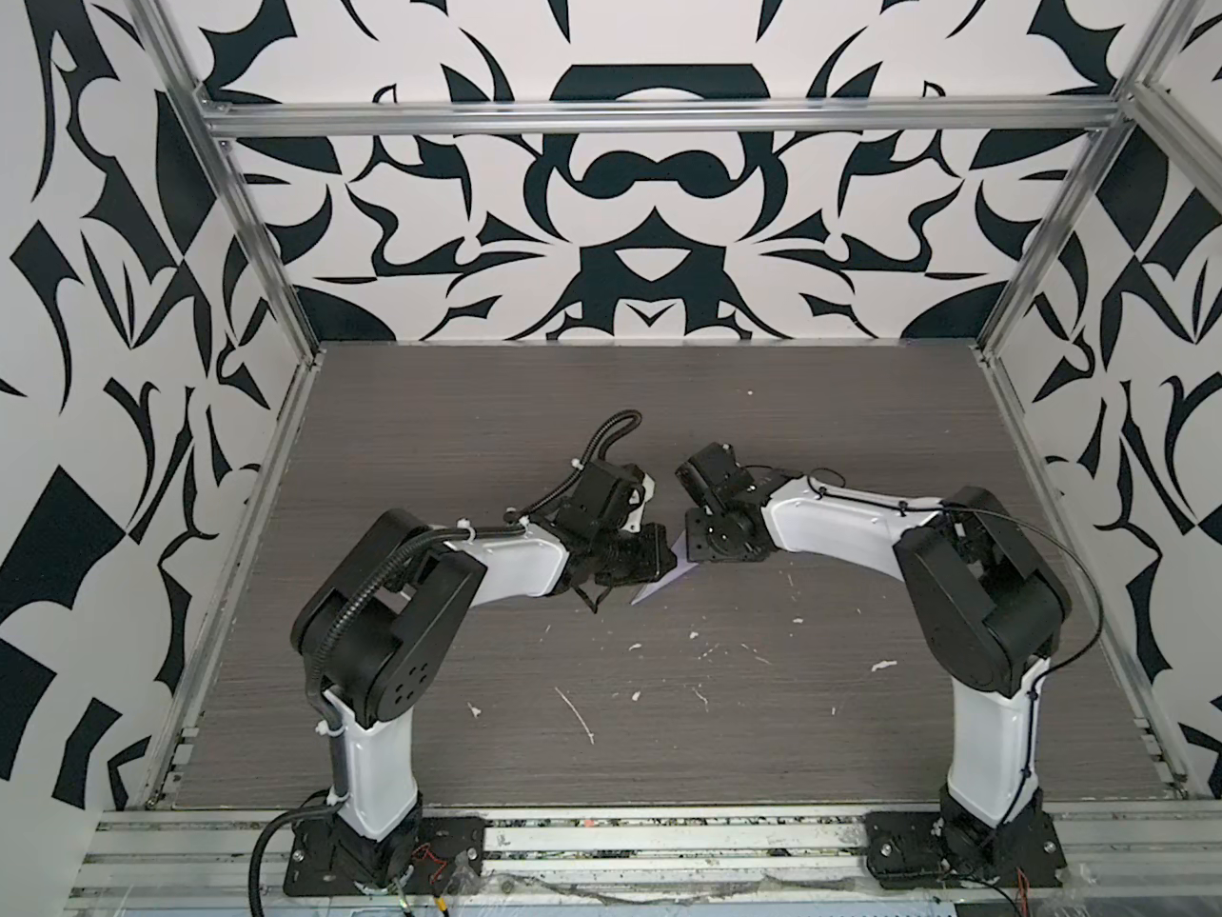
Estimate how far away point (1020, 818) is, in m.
0.648
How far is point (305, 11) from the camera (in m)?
0.868
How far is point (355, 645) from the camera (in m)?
0.495
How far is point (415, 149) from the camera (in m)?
1.011
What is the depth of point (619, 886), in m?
0.747
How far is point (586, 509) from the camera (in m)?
0.781
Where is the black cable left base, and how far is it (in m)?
(327, 796), 0.589 m
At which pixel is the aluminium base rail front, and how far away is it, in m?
(1203, 857), 0.774 m
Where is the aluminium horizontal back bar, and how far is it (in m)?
(222, 117), 0.940 m
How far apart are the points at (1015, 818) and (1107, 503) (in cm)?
51.8
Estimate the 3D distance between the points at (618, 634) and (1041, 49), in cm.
91.1
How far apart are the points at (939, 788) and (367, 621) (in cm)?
54.5
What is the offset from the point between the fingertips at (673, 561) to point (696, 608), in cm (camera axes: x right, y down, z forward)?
2.9, 5.7, -1.6
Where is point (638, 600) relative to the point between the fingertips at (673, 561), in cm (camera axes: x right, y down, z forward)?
-4.7, 4.7, -1.8
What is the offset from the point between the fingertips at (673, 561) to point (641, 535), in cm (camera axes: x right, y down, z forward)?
-4.4, -4.8, -8.4
